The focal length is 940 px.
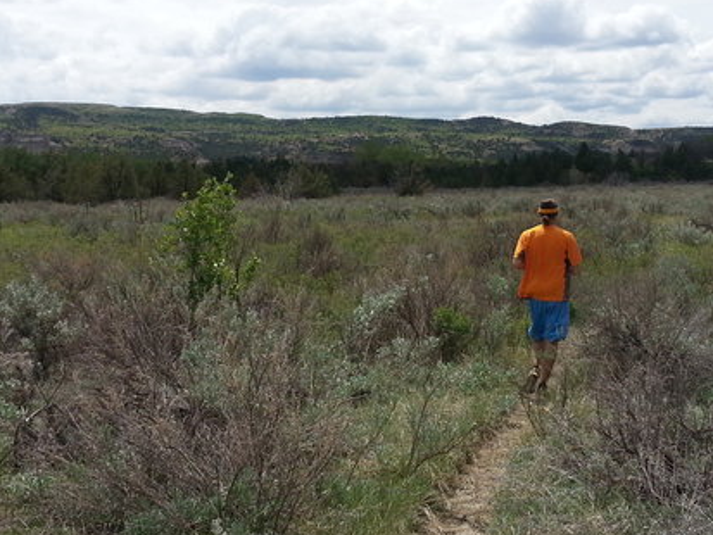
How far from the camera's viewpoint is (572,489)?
207 inches

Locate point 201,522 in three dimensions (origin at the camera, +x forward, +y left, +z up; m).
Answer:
(4.72, 0.77, -1.27)

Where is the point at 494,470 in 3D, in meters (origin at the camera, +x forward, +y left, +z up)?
(6.32, -0.93, -1.37)

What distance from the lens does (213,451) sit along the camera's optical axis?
4998 millimetres

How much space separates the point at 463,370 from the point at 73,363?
12.1ft

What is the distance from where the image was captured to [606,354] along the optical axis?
838 centimetres

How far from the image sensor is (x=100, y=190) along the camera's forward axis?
4562 cm

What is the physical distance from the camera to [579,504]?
5057mm

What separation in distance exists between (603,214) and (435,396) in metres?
16.2

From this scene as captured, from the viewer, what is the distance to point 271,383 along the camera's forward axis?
213 inches

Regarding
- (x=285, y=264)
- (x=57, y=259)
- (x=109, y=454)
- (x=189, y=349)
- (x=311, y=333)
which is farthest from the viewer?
(x=285, y=264)

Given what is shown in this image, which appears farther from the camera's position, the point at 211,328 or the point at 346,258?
the point at 346,258

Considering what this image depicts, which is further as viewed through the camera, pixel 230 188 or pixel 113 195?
pixel 113 195

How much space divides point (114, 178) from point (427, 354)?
39107 millimetres

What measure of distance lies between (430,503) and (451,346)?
4.64 metres

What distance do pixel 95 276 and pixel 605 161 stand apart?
4860 centimetres

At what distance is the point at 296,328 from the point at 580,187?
42.6 meters

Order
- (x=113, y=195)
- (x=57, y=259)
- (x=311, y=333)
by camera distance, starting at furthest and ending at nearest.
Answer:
(x=113, y=195), (x=57, y=259), (x=311, y=333)

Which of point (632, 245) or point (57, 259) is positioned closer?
point (57, 259)

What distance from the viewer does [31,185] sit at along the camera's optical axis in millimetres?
53572

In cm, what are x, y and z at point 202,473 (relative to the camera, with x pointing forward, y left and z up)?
(492, 80, -107)

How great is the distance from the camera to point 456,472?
6.20 metres

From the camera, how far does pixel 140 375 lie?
592cm
